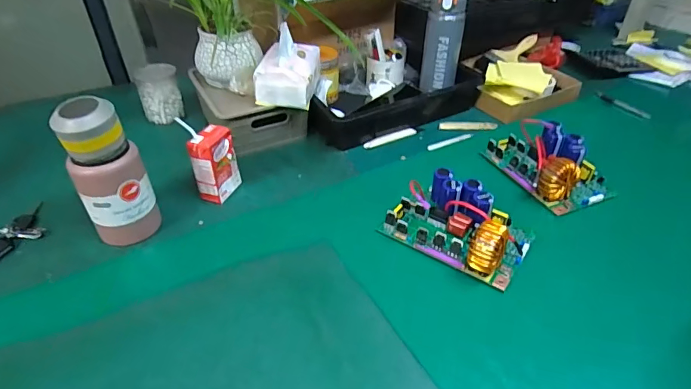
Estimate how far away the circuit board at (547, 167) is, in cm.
73.5
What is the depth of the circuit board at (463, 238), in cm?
62.1
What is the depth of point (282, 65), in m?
0.738
